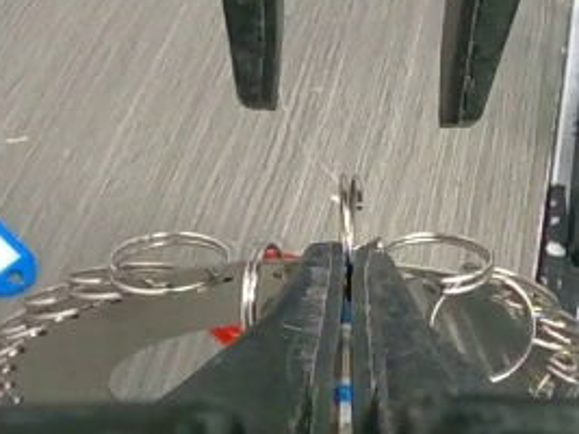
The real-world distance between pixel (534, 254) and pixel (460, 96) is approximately 27.1 cm.
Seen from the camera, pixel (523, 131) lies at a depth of 43.1 cm.
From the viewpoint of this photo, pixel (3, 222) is 35.9 cm away.
